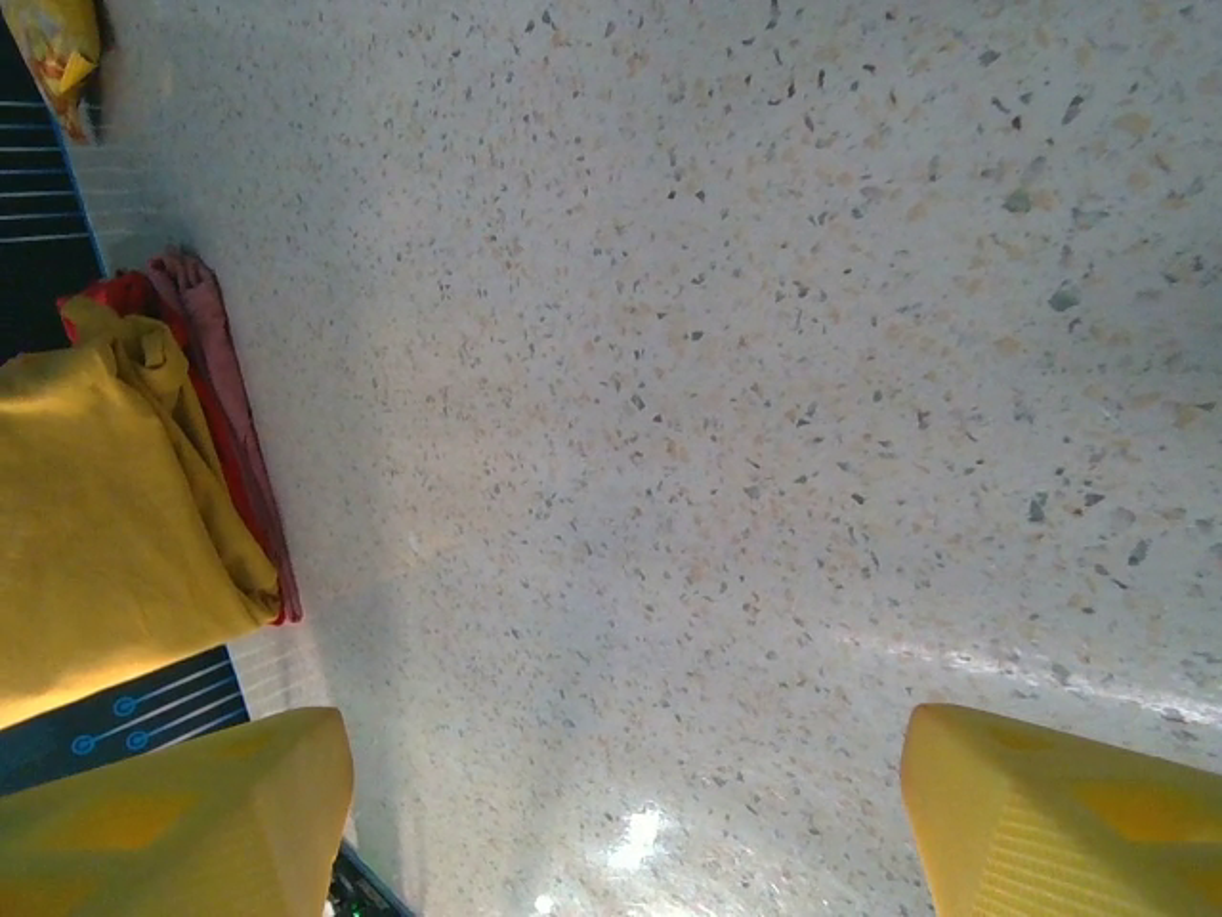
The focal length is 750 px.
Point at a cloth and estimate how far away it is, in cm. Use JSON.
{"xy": [134, 568], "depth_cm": 41.7}
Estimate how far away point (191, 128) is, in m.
0.379
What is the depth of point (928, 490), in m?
0.144
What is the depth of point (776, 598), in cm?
18.0
